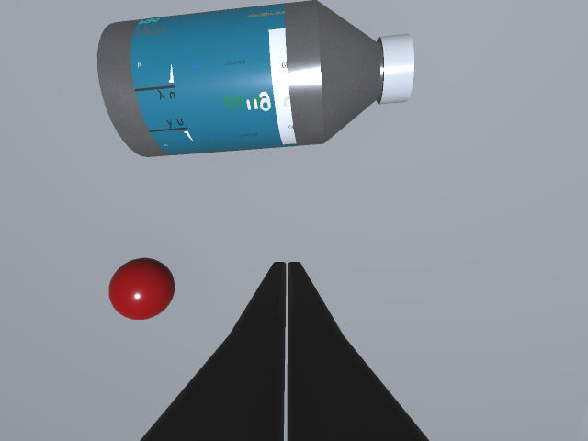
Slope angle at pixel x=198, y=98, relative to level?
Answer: 4 deg
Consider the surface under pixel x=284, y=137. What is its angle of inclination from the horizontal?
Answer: 48 deg
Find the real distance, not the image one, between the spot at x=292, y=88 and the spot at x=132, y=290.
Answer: 165 millimeters
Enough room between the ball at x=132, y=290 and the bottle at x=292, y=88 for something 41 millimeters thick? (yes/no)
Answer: Yes
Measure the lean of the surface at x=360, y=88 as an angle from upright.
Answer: 51 deg
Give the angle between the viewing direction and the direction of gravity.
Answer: 26 deg
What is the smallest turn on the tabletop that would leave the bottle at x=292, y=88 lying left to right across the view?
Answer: 5 deg
